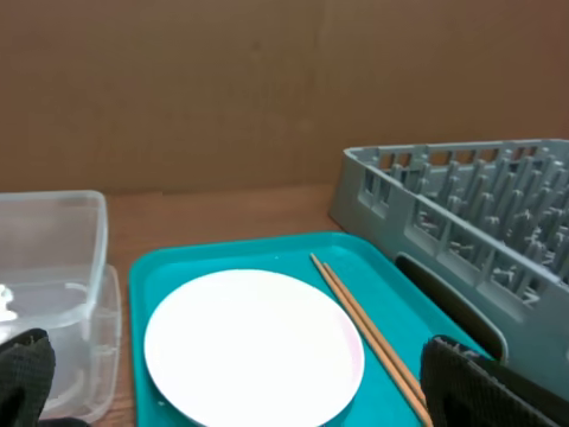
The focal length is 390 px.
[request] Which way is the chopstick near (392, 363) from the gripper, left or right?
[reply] Pretty sure it's right.
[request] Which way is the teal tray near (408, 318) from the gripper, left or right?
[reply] Pretty sure it's right.
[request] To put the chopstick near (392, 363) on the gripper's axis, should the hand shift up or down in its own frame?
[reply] In the end effector's frame, the vertical direction toward the chopstick near (392, 363) is down.
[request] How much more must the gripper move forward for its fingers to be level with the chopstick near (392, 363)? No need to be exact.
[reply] Close to 0.18 m.
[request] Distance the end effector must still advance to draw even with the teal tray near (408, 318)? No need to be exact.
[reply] 0.24 m in the pointing direction.
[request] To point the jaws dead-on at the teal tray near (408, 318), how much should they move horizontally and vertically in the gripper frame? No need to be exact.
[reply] It's 0.18 m to the right and 0.20 m down in the gripper's frame.
